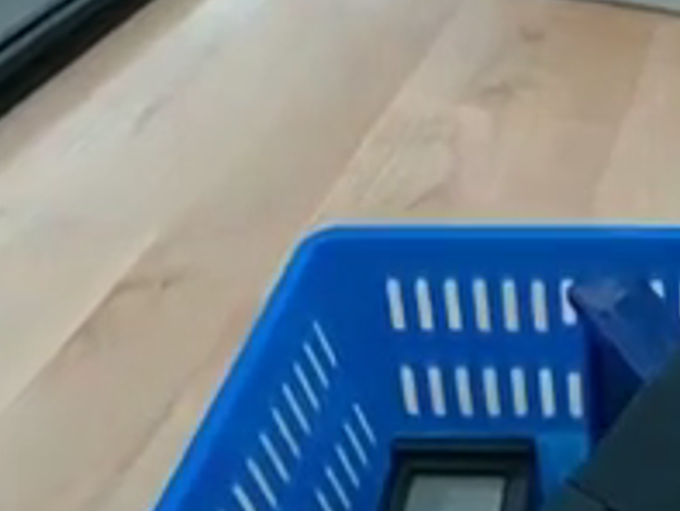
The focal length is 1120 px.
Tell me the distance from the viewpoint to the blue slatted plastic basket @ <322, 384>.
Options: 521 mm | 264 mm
264 mm

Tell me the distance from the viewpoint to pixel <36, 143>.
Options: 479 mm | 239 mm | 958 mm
479 mm

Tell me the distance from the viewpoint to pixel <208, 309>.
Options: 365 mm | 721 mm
365 mm

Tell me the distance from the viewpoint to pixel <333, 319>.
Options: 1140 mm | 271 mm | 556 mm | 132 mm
271 mm

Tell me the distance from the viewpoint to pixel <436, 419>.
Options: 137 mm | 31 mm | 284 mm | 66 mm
284 mm

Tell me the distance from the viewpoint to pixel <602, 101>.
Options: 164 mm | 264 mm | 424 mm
424 mm

